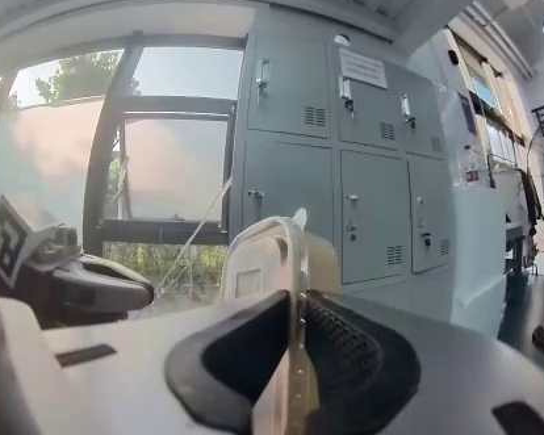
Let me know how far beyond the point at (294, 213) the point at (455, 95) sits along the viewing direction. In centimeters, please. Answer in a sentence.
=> From the camera, the point at (455, 95) is more distant than the point at (294, 213) by 26.5 cm.
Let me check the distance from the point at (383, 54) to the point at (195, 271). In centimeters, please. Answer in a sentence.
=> Taking depth into account, the point at (383, 54) and the point at (195, 271) are 223.2 cm apart.
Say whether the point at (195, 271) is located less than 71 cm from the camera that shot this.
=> nope
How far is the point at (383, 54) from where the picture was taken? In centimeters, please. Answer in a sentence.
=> The scene depth at the point at (383, 54) is 117.2 cm.
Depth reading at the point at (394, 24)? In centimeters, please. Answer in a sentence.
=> The image puts the point at (394, 24) at a depth of 107.3 cm.
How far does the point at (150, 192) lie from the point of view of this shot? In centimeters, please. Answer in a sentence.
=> The image puts the point at (150, 192) at a depth of 130.7 cm.
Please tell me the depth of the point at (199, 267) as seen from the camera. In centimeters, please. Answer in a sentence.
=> From where the picture was taken, the point at (199, 267) is about 128.0 cm away.
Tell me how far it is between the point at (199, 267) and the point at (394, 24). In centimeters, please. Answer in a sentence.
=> The direct distance between the point at (199, 267) and the point at (394, 24) works out to 258.6 cm.
